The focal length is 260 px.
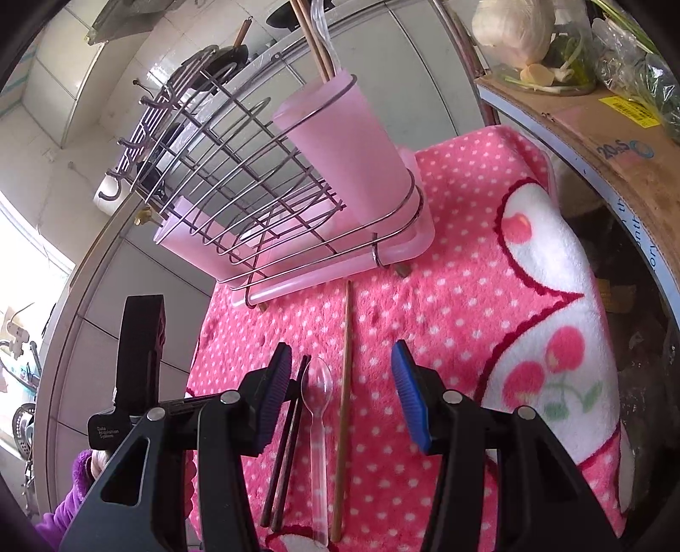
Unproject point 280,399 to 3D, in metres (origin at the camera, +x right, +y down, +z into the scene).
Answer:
(-0.024, 0.047, 0.094)

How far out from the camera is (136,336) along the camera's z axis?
131mm

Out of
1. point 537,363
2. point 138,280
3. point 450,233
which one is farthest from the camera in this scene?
point 138,280

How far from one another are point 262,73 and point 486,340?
97.4 centimetres

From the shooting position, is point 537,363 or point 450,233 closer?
point 537,363

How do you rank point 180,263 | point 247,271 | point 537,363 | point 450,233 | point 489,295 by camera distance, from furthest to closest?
point 180,263 → point 247,271 → point 450,233 → point 489,295 → point 537,363

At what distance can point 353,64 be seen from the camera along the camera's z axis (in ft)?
2.124

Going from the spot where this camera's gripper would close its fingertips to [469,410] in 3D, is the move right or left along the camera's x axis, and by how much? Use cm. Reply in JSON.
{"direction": "right", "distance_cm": 4.0}

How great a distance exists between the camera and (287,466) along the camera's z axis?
19.0cm

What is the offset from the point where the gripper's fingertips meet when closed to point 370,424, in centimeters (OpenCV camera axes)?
(2.2, 7.6, 5.2)

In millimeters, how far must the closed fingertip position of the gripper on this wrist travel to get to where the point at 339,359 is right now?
105

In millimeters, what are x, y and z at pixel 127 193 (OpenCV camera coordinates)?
(-1119, -456, 968)

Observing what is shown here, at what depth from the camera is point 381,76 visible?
682 mm

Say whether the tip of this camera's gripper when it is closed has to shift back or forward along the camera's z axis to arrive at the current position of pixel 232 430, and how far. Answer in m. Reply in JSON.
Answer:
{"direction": "back", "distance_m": 0.066}

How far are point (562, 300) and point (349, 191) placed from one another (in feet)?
0.567

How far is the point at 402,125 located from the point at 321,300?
856 millimetres

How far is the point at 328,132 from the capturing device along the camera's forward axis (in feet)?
0.453

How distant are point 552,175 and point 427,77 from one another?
2.413 ft

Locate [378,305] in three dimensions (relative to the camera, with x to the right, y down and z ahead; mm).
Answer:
(34, 23, 236)

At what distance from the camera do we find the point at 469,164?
245mm

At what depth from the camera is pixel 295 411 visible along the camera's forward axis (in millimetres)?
220

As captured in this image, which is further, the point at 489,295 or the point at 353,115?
the point at 489,295

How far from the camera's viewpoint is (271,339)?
29.7cm

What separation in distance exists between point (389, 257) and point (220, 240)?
0.196 metres

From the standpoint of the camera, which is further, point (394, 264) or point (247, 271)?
point (247, 271)

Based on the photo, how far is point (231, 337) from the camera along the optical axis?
1.128 ft

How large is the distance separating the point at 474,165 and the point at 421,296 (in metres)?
0.161
